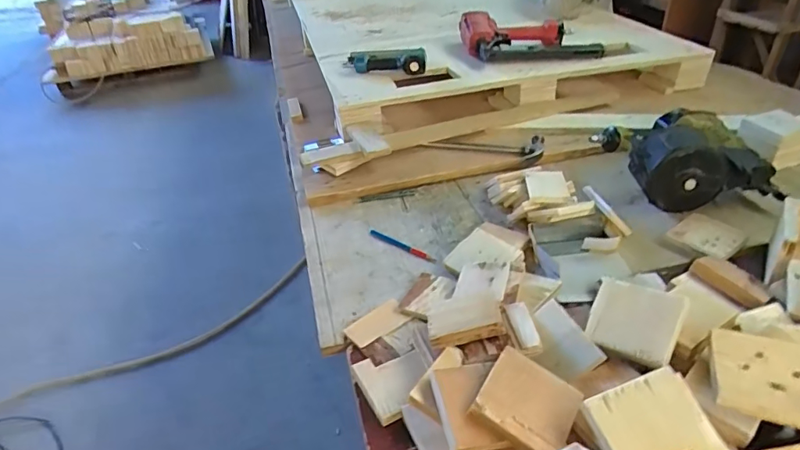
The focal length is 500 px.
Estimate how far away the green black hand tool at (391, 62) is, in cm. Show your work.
Opposite edges: (347, 62), (426, 57)
Actual size across the view ≈ 18.6 cm
Apparent size = √((426 − 347)² + (62 − 57)²) = 79 px
Depth = focal length × actual size / apparent size = 500 × 18.6 / 79 = 117.7 cm
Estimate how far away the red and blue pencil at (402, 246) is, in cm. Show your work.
Opposite edges: (369, 231), (435, 261)
Actual size across the view ≈ 11.8 cm
Apparent size = √((435 − 369)² + (261 − 231)²) = 72 px
Depth = focal length × actual size / apparent size = 500 × 11.8 / 72 = 81.9 cm
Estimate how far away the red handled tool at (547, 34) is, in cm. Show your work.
Opposite edges: (462, 43), (601, 44)
Actual size across the view ≈ 34.4 cm
Apparent size = √((601 − 462)² + (44 − 43)²) = 139 px
Depth = focal length × actual size / apparent size = 500 × 34.4 / 139 = 123.7 cm
